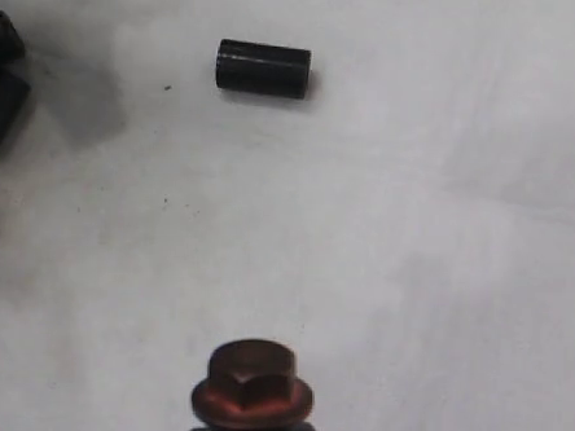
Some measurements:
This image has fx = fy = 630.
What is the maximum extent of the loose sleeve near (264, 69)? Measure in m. close to 0.033 m
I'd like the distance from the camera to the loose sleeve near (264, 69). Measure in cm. The camera is 22.5 cm from the loose sleeve near (264, 69).
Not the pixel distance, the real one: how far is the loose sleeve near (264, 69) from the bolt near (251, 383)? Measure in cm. Around 16.1 cm, point to point.
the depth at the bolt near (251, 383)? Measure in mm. Maybe 91 mm.
